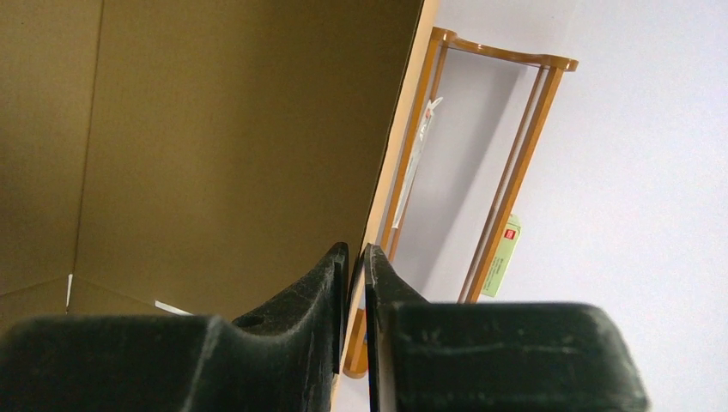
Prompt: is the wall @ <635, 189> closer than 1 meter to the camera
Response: Yep

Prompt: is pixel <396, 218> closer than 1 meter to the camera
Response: Yep

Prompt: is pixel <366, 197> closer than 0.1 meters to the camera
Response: Nope

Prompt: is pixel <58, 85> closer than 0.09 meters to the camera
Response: Nope

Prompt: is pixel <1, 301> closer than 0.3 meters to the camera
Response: Yep

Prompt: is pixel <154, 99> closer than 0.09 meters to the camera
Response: Nope

